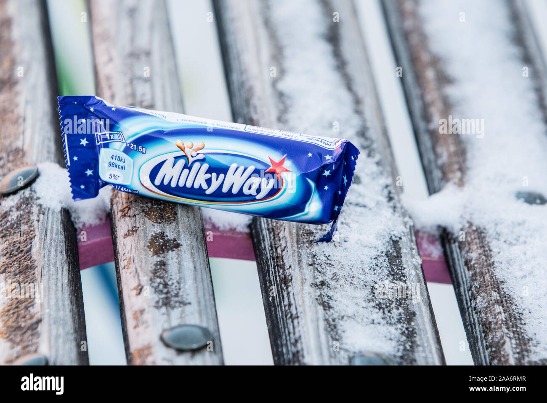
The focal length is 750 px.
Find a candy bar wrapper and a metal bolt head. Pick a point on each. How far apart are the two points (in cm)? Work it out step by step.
Candy bar wrapper: pixel (205, 162), depth ≈ 31.5 cm
Metal bolt head: pixel (186, 337), depth ≈ 29.6 cm
Difference in the image plane ≈ 7.0 cm
Depth difference = 31.5 - 29.6 = 1.9 cm
Straight-line distance = sqrt(difference in the image plane^2 + depth difference^2) = sqrt(7.0^2 + 1.9^2) = 7.3 cm
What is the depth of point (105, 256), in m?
0.352
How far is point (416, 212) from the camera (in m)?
0.358
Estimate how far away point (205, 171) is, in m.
0.316
